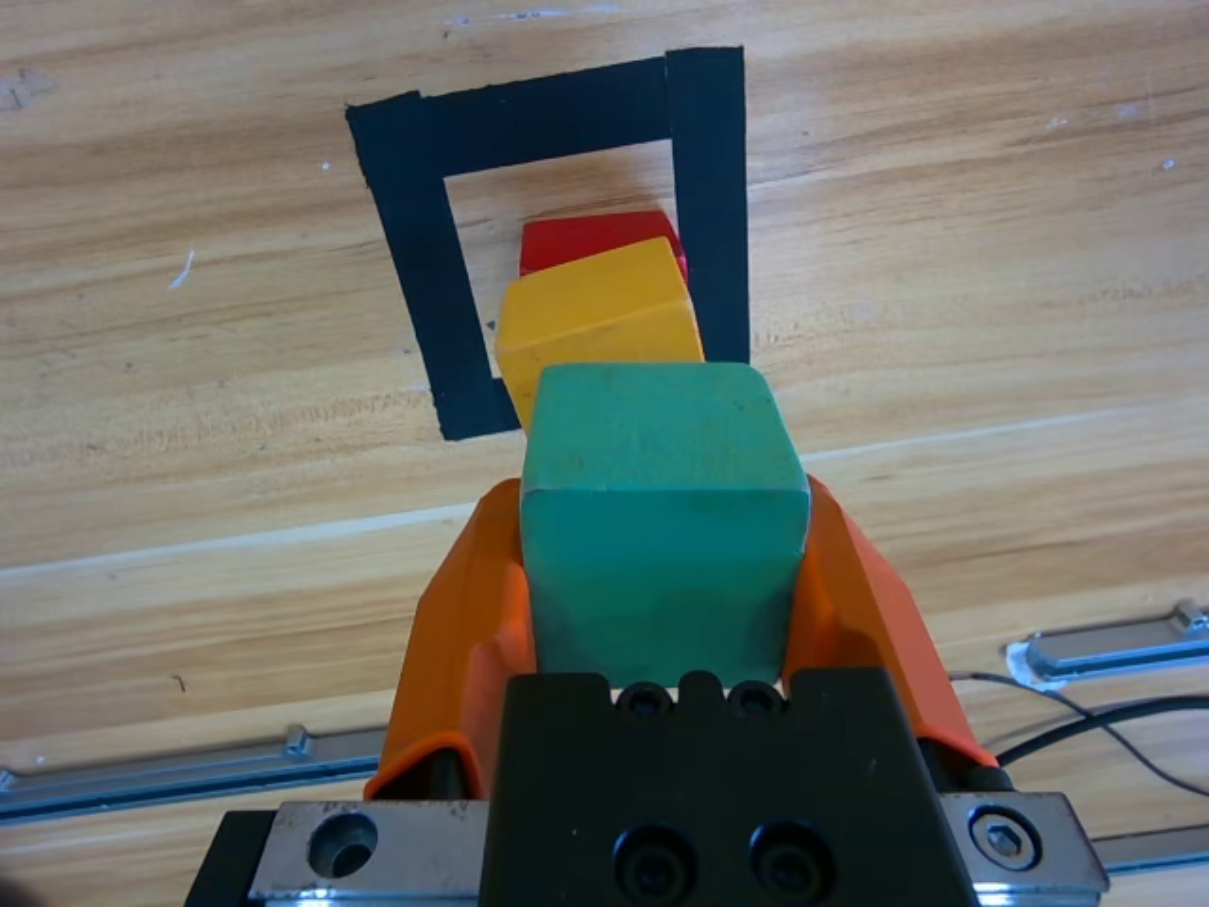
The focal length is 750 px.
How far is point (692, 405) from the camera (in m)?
0.120
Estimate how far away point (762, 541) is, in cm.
10.9
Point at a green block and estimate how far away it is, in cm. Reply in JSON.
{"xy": [665, 492], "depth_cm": 10.5}
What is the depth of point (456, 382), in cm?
23.4
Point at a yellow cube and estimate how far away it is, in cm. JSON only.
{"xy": [611, 307], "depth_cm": 14.6}
